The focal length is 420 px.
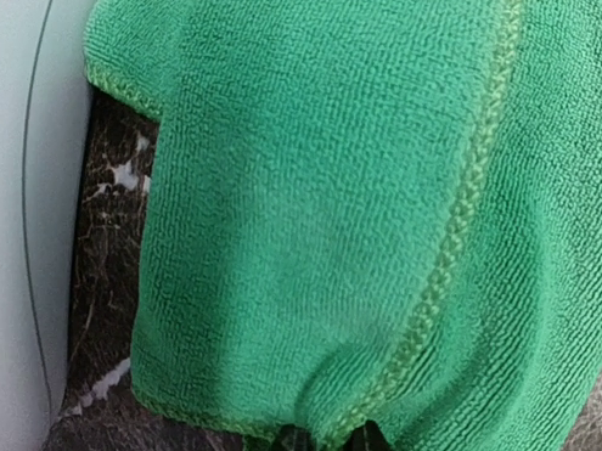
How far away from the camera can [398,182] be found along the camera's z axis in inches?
3.14

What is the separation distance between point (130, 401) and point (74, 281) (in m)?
0.046

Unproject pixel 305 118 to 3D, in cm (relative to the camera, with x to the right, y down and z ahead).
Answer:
(0.1, -2.2, 8.4)

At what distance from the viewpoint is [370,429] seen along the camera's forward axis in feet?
0.261

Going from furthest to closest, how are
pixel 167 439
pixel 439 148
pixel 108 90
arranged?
pixel 167 439
pixel 108 90
pixel 439 148

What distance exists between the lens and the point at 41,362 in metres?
0.105

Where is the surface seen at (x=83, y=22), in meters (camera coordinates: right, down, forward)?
(-0.063, -0.057, 0.098)

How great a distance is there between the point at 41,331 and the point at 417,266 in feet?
0.345

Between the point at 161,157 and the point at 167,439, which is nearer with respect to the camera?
the point at 161,157

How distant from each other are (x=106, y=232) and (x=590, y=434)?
16.1 cm

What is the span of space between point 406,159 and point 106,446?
0.477 feet

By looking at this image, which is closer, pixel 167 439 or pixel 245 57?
pixel 245 57

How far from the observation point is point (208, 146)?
0.299ft

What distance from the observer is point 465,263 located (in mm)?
81

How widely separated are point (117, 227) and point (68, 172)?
0.024m

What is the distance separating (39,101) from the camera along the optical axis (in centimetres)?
8.8

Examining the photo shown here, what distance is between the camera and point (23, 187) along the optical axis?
3.49 inches

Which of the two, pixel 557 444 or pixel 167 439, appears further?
pixel 167 439

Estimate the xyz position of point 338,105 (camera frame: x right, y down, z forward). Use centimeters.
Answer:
(0.8, -2.4, 8.2)

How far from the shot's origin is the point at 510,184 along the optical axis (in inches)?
3.12

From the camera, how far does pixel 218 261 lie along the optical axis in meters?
0.094

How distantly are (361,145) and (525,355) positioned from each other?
0.058 meters

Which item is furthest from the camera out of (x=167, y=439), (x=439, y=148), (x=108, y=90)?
(x=167, y=439)
